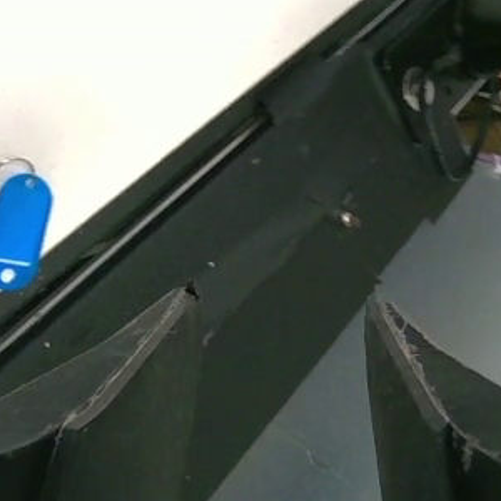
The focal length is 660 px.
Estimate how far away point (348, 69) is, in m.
0.400
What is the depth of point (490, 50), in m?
0.449
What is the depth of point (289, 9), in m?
0.365
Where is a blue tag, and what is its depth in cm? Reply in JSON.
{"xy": [25, 197], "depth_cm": 26.9}
